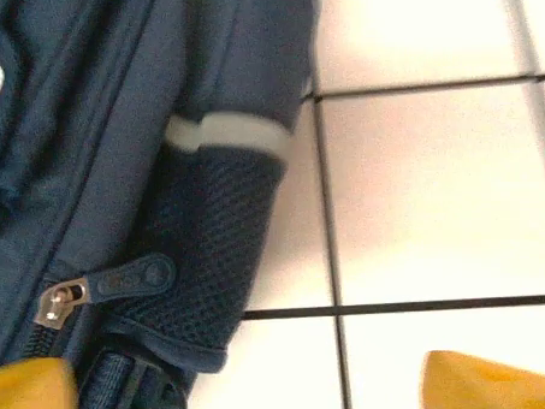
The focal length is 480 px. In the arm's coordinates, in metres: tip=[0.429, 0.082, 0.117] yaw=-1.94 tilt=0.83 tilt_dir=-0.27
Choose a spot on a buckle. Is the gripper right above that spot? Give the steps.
Buckle: at (131, 405)
Where the gripper would land: (268, 381)
Error right in the picture ≈ -0.040 m
Error up in the picture ≈ -0.007 m
Picture right, in the arm's axes = (cos(yaw), sin(yaw)) = (cos(-1.94), sin(-1.94)) = (-0.361, -0.933)
Picture up, in the arm's axes = (-sin(yaw), cos(yaw)) = (0.933, -0.361)
Move = error right * picture right + error up * picture up = -0.040 * (-0.361, -0.933) + (-0.007) * (0.933, -0.361) = (0.008, 0.040) m
Target = tip + move = (0.429, 0.082) + (0.008, 0.040) = (0.437, 0.122) m
Distance to move = sqrt(0.008^2 + 0.040^2) = 0.041 m
Lined up (within 0.02 m)? 0.041 >= 0.02, so no
